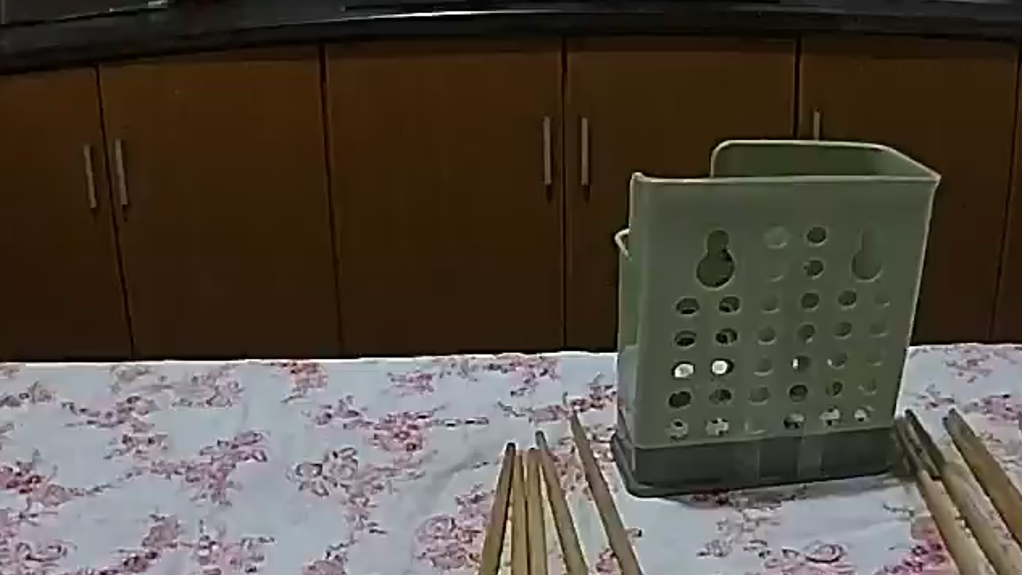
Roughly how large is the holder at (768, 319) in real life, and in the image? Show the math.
Actual span: about 15.6 cm
Edge pixels: (774, 484), (777, 140)
Span in pixels = sqrt((777 - 774)^2 + (484 - 140)^2) = 344 px
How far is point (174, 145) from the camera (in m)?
1.532
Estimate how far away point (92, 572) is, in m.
0.373
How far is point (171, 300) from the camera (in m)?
1.627
